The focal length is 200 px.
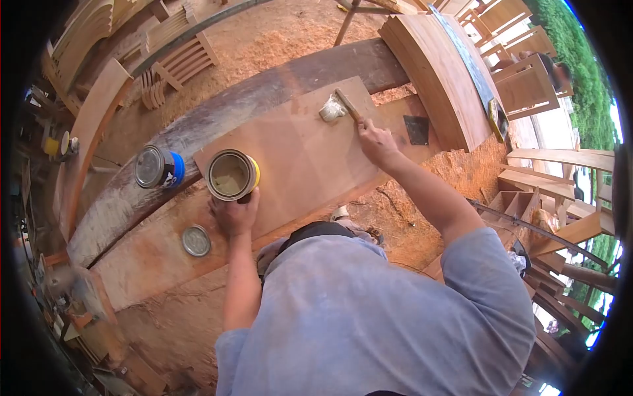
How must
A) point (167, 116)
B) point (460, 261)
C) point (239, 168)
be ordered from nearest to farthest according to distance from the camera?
point (460, 261) < point (239, 168) < point (167, 116)

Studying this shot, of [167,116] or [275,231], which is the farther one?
[167,116]

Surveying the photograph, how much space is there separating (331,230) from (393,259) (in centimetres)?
111.9

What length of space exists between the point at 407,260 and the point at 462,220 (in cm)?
132.2

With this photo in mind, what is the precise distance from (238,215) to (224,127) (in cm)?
24.1

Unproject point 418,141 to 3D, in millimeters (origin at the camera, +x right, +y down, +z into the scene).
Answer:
(328, -167, 581)

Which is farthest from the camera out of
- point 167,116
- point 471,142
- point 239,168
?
point 167,116

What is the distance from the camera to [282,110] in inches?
19.85

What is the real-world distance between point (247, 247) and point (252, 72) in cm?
130.8

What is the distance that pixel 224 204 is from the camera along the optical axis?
44.9 cm

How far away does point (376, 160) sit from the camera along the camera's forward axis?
481 mm

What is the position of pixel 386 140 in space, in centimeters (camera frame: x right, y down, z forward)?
(17.3, -13.1, 47.2)

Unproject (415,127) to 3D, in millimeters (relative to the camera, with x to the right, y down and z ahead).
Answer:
(320, -213, 579)

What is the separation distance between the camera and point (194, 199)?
0.491m

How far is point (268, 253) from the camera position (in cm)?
66.6

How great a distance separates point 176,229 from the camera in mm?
471

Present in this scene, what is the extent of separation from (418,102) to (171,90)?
1636 millimetres

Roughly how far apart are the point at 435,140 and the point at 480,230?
45.7 centimetres

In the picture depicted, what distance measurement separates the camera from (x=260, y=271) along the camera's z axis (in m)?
0.565

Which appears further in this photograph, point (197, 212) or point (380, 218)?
point (380, 218)

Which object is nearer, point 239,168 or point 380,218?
point 239,168

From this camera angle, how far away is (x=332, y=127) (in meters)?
0.533

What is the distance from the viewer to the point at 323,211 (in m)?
0.555
